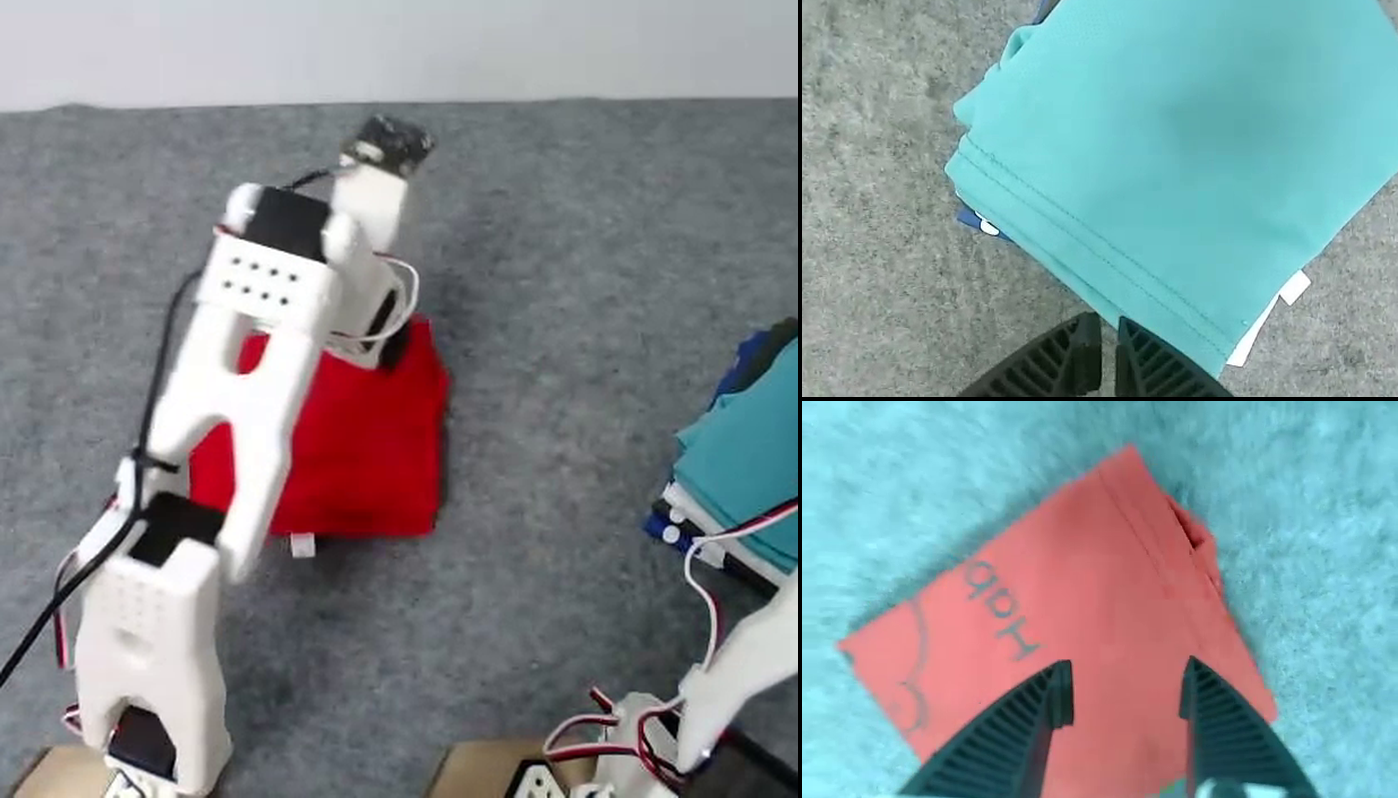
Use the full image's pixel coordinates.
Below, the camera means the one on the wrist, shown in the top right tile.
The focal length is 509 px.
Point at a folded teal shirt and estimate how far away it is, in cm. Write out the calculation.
Pixel: (1216, 134)
Endpoints: (1058, 2), (1334, 236)
Size in the image = √((1334 - 1058)² + (236 - 2)²) = 362 px
Actual size ≈ 14.1 cm
Depth = focal length × actual size / size in the image = 509 × 14.1 / 362 = 19.8 cm
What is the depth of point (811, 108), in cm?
24.6
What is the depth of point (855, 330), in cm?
26.1
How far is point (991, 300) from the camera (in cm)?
26.9
